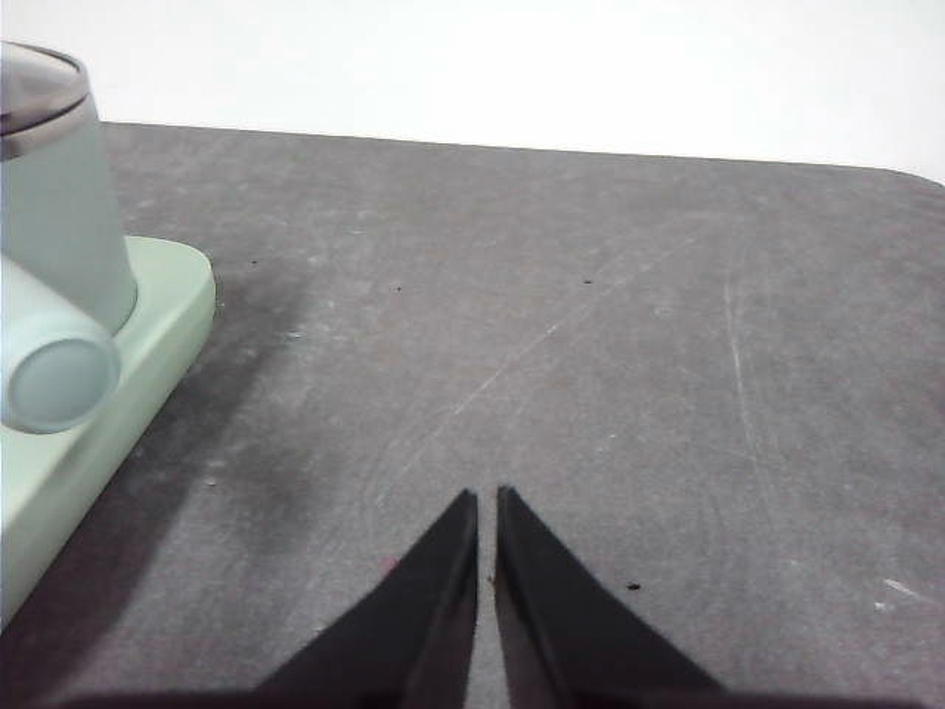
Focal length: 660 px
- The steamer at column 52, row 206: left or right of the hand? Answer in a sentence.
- To center on the steamer at column 52, row 206, the arm must translate left.
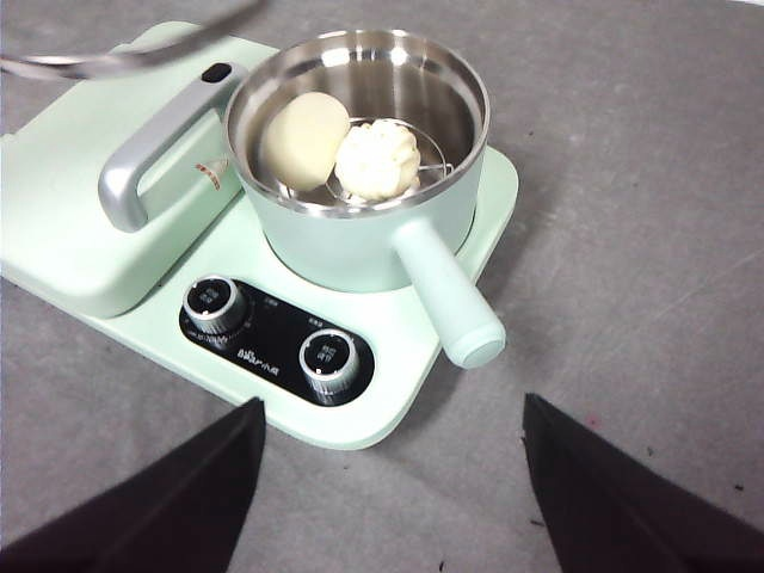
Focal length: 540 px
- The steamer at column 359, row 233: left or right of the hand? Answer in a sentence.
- To center on the steamer at column 359, row 233, the arm must translate left.
